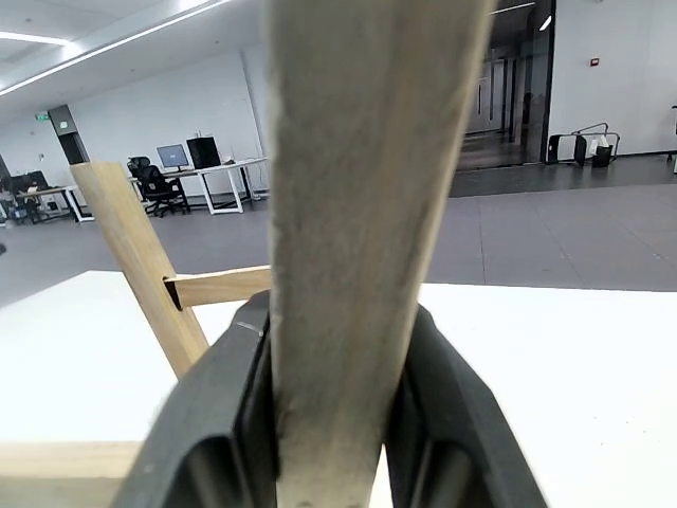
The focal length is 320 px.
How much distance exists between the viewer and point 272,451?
66 millimetres

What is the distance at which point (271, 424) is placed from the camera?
0.214 ft

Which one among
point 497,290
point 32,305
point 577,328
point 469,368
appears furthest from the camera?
point 32,305

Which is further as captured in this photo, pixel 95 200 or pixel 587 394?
pixel 587 394

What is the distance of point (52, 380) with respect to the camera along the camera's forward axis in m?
0.407

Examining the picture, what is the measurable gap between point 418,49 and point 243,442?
65 mm

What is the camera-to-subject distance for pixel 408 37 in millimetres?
43

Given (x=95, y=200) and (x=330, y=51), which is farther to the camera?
(x=95, y=200)

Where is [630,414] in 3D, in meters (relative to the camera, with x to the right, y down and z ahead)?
(0.232, 0.112, 0.251)

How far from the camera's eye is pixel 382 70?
0.045 m

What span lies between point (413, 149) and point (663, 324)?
0.437m

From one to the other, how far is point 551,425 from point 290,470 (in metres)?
0.271

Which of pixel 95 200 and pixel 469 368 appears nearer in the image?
pixel 469 368

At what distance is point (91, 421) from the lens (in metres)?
0.334

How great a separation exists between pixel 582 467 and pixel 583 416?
0.046 metres

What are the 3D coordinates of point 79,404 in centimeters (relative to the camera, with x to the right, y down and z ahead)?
(-28.7, 14.8, 35.7)

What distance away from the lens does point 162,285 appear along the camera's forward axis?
0.658 ft

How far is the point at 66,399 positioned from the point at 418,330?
1.525 ft

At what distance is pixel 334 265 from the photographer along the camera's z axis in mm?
55

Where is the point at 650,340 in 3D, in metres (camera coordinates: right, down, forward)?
(0.309, 0.067, 0.314)

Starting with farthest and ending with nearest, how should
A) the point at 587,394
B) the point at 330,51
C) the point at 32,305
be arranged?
the point at 32,305 → the point at 587,394 → the point at 330,51

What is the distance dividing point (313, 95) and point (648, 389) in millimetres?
367

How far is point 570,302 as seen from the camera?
38.8 cm
